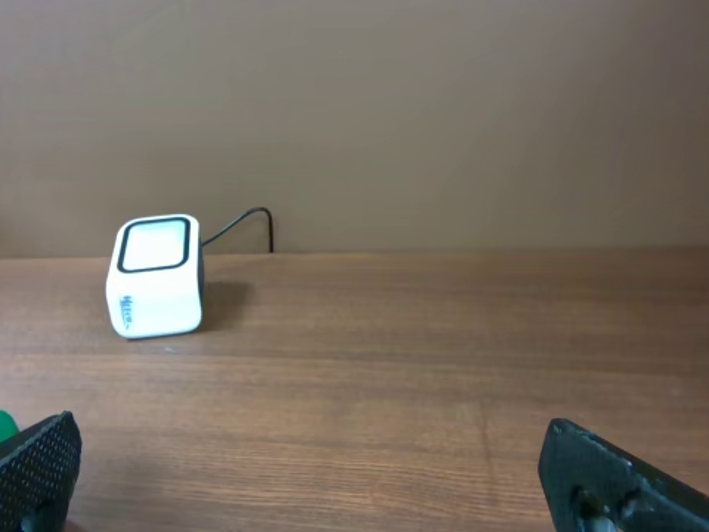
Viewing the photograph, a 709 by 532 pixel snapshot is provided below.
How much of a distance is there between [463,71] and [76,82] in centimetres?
45.0

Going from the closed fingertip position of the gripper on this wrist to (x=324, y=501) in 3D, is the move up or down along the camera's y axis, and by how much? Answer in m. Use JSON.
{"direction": "down", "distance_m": 0.112}

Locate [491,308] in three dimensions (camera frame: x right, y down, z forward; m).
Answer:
(0.137, 0.043, 0.501)

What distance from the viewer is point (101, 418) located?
1.183ft

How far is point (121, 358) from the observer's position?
0.433 metres

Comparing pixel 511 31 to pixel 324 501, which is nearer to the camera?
pixel 324 501

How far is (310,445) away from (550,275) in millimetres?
356

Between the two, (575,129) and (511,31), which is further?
(575,129)

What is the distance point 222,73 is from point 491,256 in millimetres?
389

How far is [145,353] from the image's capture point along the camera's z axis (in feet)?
1.435

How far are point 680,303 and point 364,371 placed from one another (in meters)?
0.330

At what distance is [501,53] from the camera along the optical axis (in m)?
0.523

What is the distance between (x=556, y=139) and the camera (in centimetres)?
56.5

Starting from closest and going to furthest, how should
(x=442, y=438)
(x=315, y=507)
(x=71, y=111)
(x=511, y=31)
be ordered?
(x=315, y=507) < (x=442, y=438) < (x=511, y=31) < (x=71, y=111)

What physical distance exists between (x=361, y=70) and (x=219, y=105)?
170mm

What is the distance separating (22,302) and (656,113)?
75.1cm

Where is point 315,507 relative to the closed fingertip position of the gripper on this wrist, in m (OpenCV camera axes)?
(-0.015, 0.114, 0.198)

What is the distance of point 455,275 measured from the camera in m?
0.568

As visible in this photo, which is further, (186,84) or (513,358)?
(186,84)

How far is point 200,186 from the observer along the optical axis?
0.600 metres

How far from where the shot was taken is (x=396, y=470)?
1.045 feet

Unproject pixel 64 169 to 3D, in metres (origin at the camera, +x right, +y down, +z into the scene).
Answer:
(-0.381, -0.127, 0.593)

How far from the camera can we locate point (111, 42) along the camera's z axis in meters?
0.521

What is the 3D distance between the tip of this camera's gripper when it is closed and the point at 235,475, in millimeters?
253

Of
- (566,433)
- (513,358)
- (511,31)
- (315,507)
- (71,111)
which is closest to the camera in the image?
(566,433)

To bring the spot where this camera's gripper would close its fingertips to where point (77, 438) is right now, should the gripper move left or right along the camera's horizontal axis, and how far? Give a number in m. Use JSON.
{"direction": "left", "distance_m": 0.047}

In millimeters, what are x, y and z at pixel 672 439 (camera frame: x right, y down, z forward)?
(214, 118, 344)
